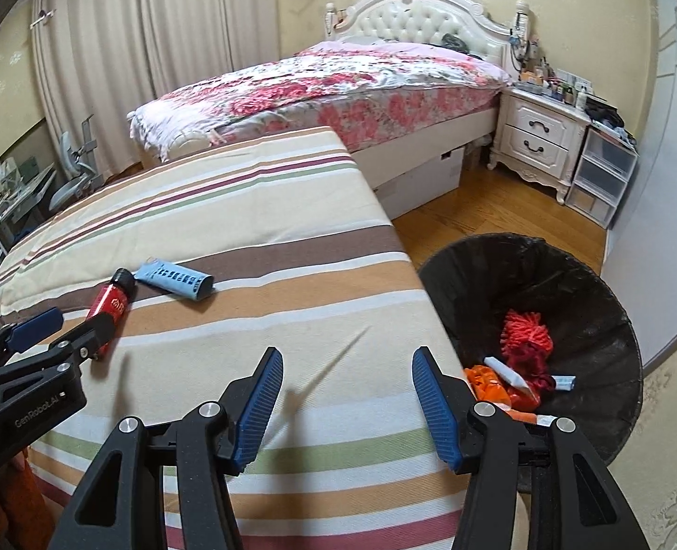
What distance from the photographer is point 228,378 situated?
0.133 metres

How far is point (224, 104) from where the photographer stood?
555mm

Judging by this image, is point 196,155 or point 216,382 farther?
point 196,155

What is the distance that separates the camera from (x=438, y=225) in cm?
120.4

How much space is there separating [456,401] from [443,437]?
0.012 metres

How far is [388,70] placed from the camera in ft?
2.649

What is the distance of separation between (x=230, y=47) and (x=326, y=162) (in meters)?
2.997

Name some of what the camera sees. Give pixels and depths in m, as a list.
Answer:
- black-lined trash bin [582,279]: 0.252 m
- white nightstand [535,139]: 1.197 m
- wooden floor [479,214]: 1.245 m
- tube [176,279]: 0.170 m
- bottle [111,305]: 0.154 m

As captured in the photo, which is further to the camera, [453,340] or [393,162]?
[393,162]

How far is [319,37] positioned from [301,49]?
320mm

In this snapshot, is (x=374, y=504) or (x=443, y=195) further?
(x=443, y=195)

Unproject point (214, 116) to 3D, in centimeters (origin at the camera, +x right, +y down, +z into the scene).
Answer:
(-27.7, -35.2, 53.1)

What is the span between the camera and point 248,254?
0.195m

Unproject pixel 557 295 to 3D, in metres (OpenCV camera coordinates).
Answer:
(0.271, 0.024, 0.283)

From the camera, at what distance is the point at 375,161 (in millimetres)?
910

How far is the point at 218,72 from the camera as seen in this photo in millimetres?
2162

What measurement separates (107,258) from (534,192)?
6.106 ft

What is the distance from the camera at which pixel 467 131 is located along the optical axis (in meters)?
1.216
